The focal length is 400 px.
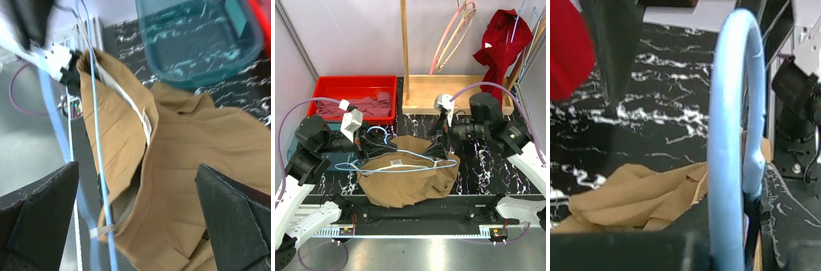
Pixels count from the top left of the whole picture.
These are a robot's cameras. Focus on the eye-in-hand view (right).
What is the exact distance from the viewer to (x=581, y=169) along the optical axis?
2.069ft

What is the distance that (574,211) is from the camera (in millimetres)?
563

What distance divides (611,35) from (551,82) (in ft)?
1.147

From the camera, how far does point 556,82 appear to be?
56.7 centimetres

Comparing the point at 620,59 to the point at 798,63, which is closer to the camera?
the point at 620,59

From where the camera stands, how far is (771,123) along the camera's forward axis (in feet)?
2.202

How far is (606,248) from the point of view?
0.038m

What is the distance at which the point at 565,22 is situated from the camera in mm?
555

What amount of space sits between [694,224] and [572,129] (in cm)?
61.7

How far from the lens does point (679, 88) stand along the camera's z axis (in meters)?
0.740

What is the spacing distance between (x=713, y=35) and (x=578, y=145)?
1.203ft

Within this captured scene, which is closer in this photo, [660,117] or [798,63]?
[798,63]

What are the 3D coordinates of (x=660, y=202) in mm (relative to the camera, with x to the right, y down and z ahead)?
(-32, 90, 561)

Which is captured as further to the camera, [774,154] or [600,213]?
[774,154]

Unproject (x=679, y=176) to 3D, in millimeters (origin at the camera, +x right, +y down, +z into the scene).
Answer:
(-6, 59, 583)

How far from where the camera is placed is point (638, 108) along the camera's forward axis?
71.0cm

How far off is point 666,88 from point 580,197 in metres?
0.258
